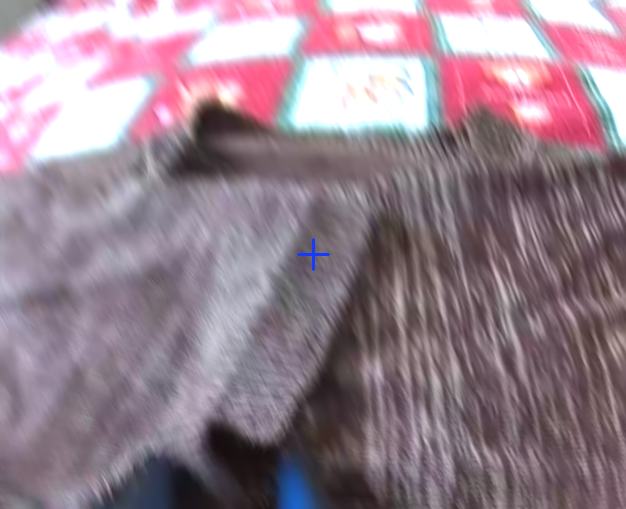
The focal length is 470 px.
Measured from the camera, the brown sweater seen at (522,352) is 134 millimeters away.
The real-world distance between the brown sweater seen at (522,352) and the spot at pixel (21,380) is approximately 179 millimeters.
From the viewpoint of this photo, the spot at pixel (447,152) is 204 millimeters away.
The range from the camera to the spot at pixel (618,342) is 128 millimeters.
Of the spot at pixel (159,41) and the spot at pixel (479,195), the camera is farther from the spot at pixel (159,41).
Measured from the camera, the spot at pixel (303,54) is 309 millimeters away.
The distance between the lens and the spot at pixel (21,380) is 150 millimeters.
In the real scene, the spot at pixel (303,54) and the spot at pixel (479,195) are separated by 190 millimeters, point to point.
